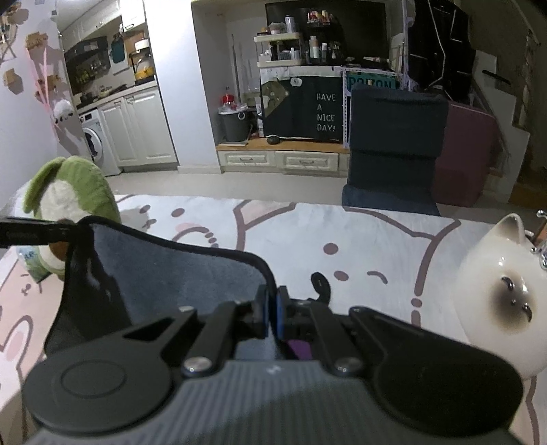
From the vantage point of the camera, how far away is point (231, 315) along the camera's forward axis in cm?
8.7

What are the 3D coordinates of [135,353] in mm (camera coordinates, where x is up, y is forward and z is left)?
(-33, 56, 37)

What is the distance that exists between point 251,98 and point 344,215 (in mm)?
2011

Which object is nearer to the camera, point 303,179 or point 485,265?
point 485,265

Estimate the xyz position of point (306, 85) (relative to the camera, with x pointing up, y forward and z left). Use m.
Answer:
(1.045, 1.591, -0.240)

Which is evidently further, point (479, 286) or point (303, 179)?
point (303, 179)

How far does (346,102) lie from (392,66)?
50.5 centimetres

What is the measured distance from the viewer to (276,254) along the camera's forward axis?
12.91 inches

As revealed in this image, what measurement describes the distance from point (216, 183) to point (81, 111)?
1959 mm

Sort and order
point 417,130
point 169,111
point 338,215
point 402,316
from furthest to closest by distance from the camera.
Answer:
point 169,111 → point 417,130 → point 338,215 → point 402,316

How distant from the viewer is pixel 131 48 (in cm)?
184.9

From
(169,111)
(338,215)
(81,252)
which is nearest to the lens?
(81,252)

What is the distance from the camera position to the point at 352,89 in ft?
2.506

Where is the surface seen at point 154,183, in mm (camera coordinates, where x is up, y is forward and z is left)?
(464, 2192, 1122)

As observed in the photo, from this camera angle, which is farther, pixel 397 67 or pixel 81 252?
pixel 397 67

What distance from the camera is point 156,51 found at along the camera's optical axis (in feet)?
4.916

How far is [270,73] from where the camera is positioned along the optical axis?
1.604 m

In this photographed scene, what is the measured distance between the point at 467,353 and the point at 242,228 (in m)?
0.339

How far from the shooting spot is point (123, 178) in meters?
2.420

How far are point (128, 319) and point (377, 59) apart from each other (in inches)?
83.16

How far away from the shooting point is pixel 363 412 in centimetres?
3.9

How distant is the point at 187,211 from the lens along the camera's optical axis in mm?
420

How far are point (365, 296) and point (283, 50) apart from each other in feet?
6.077
